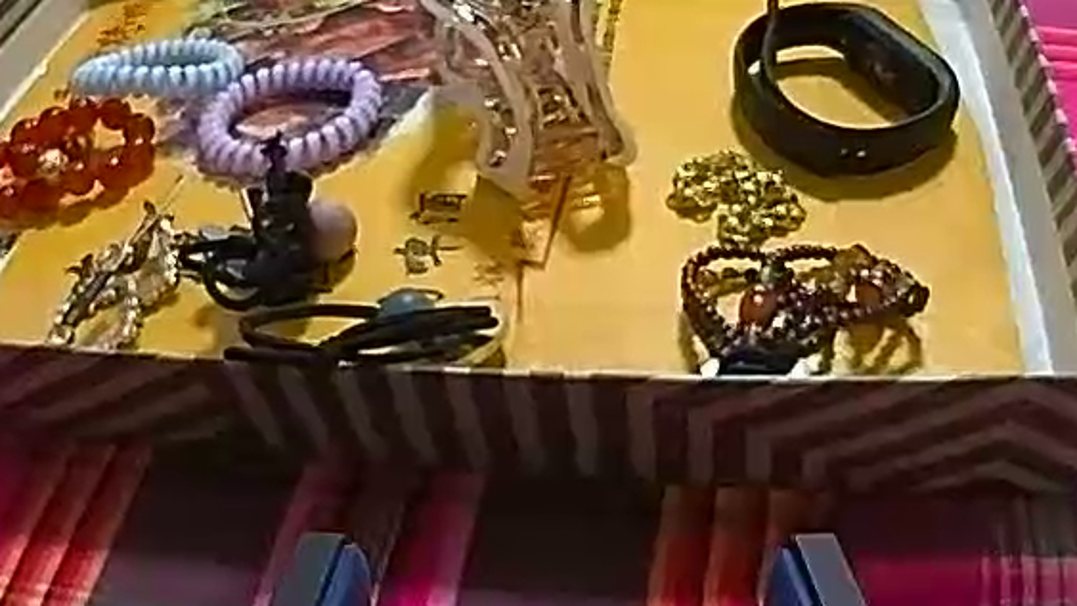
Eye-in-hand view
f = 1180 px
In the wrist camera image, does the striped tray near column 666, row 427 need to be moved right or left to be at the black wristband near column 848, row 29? right
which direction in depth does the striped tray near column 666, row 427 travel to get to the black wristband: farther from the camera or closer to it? farther
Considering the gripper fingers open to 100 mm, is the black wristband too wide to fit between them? no
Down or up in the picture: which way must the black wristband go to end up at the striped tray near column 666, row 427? down
